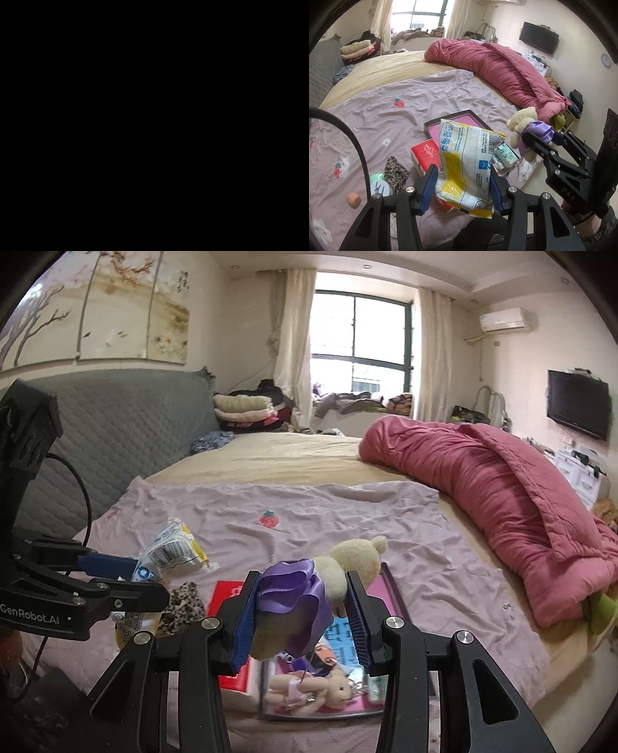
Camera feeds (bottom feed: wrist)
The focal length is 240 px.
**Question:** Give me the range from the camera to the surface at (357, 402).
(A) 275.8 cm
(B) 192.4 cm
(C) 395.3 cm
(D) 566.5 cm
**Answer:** A

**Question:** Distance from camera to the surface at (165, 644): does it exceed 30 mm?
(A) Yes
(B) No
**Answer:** A

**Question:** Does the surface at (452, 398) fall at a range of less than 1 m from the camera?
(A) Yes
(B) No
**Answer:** B

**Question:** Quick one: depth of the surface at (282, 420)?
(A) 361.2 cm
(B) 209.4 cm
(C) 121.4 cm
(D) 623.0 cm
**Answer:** B

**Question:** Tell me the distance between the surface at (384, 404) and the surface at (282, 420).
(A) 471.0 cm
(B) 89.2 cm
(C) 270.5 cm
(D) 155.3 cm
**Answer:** D

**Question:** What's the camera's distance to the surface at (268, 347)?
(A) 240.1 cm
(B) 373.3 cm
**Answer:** A

